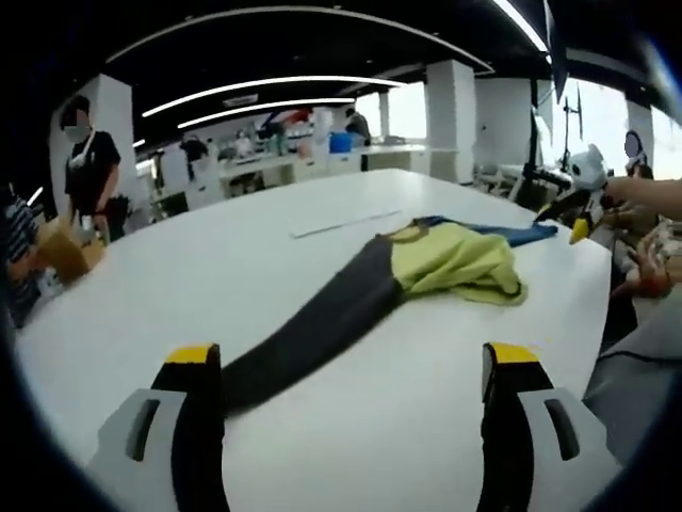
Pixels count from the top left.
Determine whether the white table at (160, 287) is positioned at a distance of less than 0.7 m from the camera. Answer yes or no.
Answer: yes
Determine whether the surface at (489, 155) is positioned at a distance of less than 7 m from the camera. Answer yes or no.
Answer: yes
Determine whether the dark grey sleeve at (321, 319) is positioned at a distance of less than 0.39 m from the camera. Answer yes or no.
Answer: yes
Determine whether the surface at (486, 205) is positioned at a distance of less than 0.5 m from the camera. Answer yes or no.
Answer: no
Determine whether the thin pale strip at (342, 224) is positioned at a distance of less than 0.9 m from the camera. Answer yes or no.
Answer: yes
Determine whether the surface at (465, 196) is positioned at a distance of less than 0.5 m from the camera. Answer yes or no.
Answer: no
